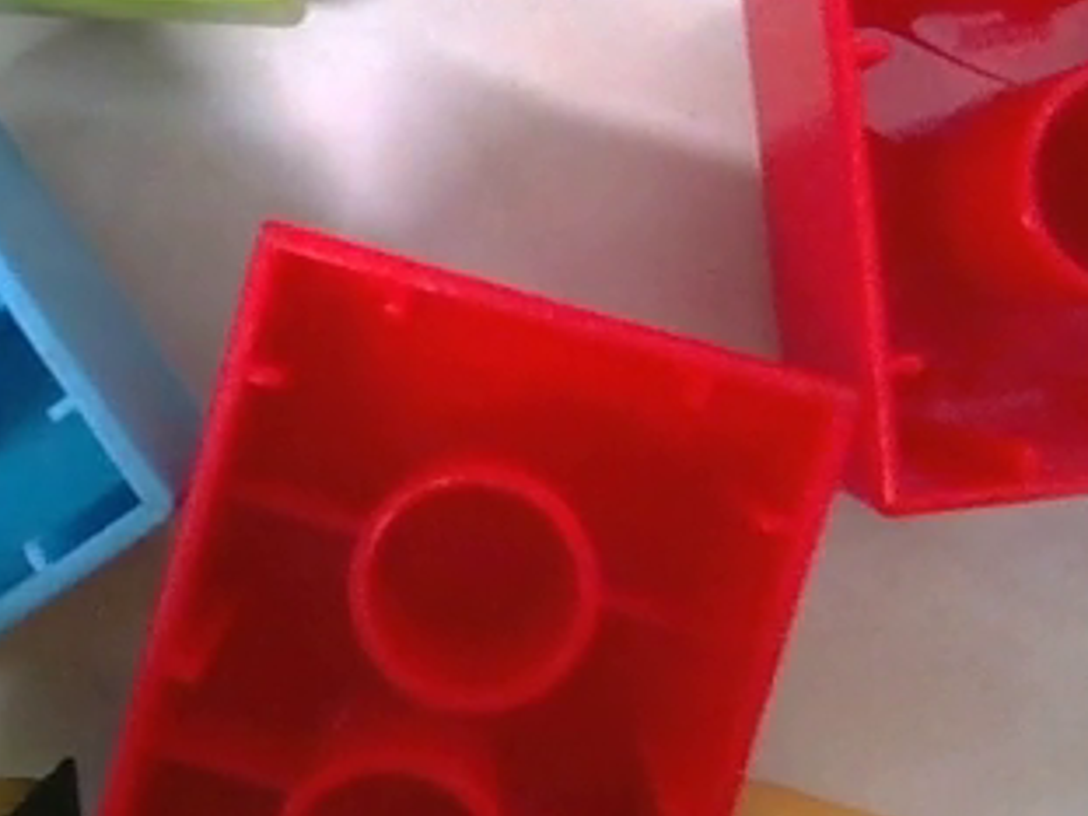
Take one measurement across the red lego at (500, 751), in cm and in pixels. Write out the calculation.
Real size ≈ 3.1 cm
Edges: (149, 652), (725, 815)
Size in the image = sqrt((725 - 149)^2 + (815 - 652)^2) = 599 px
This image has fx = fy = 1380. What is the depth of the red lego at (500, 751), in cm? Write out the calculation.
Depth = focal length * real size / size in the image = 1380 * 3.1 / 599 = 7.1 cm
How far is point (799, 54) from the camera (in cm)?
7.7
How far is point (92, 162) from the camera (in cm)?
9.4
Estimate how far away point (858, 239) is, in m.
0.070
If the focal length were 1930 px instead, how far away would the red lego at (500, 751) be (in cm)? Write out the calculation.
Depth = focal length * real size / size in the image = 1930 * 3.1 / 599 = 10.0 cm
